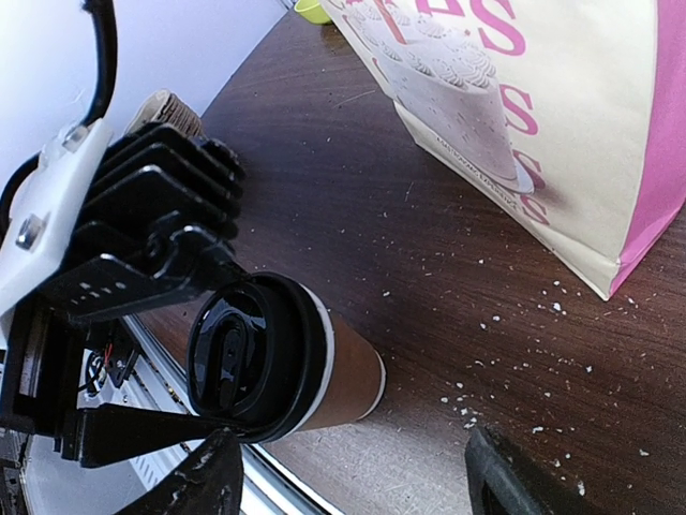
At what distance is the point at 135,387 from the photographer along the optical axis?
37.1 centimetres

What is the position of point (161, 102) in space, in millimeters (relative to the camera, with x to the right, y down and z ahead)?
(-257, -209, 427)

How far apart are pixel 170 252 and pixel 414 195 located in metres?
0.25

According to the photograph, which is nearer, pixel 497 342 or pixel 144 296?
pixel 144 296

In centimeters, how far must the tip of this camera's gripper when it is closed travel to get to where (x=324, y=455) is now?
16.6

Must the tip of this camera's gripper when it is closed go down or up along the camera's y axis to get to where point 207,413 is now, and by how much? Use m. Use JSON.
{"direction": "down", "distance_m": 0.020}

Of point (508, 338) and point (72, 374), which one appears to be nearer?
point (72, 374)

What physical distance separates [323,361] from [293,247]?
7.46 inches

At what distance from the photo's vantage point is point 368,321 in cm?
26.3

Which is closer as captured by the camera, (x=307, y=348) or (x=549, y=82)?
(x=549, y=82)

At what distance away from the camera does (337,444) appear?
0.23 metres

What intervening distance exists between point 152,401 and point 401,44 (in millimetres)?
409

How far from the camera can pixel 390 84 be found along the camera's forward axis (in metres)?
0.21

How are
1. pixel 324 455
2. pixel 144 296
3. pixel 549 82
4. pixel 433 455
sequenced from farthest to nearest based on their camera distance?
pixel 324 455, pixel 433 455, pixel 549 82, pixel 144 296

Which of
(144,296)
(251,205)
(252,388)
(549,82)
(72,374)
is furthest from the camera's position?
(251,205)

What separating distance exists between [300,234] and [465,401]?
0.21 meters

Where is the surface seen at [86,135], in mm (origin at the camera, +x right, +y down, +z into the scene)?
(-56, -26, 62)

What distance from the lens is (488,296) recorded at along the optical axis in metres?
0.23

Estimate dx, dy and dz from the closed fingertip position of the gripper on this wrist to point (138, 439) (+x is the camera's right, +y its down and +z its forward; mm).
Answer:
(-71, 7, 4)

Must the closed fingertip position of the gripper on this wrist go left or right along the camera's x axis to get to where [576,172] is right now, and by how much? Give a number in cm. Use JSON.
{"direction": "right", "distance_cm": 7.9}

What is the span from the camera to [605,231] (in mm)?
124

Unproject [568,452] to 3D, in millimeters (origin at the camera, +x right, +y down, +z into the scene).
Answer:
(125, 112, 159)

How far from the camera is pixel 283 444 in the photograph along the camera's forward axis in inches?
9.85

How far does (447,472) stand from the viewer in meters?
0.19

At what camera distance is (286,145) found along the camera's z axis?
0.42 m

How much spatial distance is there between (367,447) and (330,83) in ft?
1.34

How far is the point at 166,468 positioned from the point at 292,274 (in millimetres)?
241
